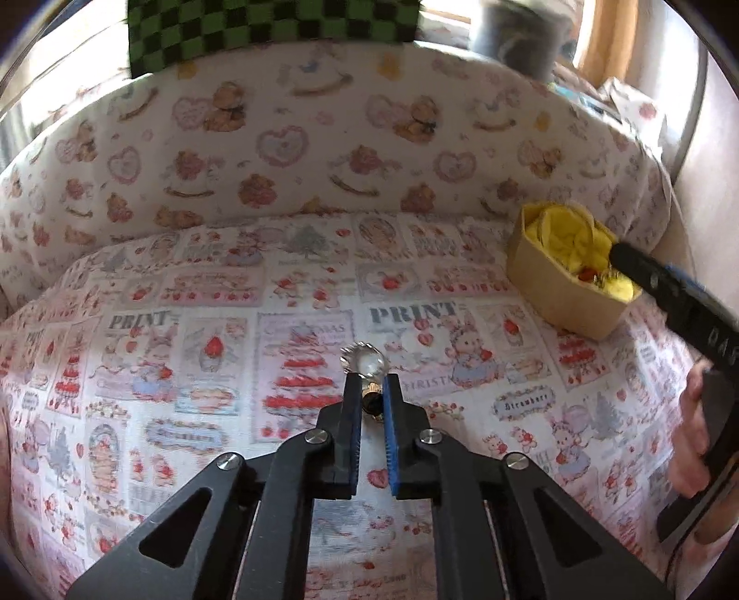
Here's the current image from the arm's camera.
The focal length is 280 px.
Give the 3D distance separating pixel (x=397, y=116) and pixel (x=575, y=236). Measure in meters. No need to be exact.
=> About 0.18 meters.
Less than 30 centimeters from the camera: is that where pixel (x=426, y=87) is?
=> Yes.
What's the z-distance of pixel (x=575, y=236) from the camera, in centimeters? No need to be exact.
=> About 20 centimeters.
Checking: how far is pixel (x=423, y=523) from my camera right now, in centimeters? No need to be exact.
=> About 9 centimeters.
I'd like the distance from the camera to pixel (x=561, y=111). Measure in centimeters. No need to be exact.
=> About 15 centimeters.
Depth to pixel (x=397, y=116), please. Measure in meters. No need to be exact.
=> About 0.16 meters.
